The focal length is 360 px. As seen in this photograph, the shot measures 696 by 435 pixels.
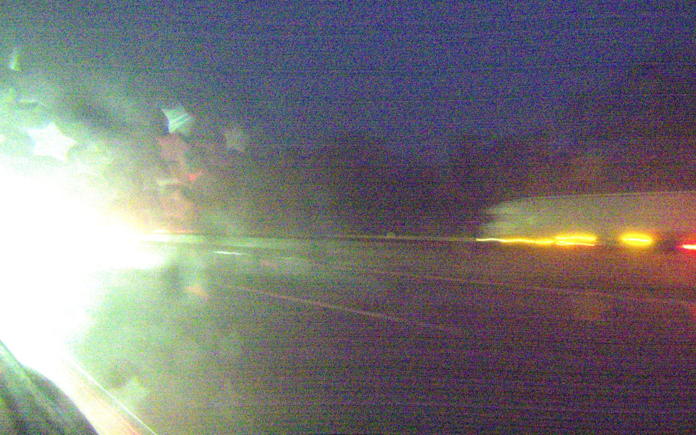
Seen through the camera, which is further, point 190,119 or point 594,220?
point 594,220

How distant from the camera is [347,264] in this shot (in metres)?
12.1

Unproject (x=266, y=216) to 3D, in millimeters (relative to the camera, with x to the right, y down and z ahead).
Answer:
(-13724, -41, 65595)

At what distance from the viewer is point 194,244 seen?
62.8 ft

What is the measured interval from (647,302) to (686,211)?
21.9 m

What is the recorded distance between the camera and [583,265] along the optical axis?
26.2 feet

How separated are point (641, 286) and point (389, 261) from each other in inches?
236

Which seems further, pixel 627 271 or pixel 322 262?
pixel 322 262

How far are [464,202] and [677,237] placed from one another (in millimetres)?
35666

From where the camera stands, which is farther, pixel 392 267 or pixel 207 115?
pixel 392 267

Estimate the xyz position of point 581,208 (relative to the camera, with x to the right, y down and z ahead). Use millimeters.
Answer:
(16616, -524, 25175)

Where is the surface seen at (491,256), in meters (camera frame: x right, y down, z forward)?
(3.84, 1.01, 9.33)

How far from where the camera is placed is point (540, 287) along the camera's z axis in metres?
7.85

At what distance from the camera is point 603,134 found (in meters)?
41.0

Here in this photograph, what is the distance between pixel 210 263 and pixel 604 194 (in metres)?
25.3

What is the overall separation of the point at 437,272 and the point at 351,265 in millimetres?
3039

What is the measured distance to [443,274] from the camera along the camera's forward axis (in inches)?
386

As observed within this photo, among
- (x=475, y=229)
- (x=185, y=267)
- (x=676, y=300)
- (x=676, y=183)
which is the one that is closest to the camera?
(x=676, y=300)

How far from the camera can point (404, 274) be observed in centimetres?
998

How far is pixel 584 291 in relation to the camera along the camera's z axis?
7.30 meters

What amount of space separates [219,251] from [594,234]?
24.2m

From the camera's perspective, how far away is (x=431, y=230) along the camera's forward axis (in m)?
49.8

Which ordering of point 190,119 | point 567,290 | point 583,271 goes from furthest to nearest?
point 583,271 → point 567,290 → point 190,119
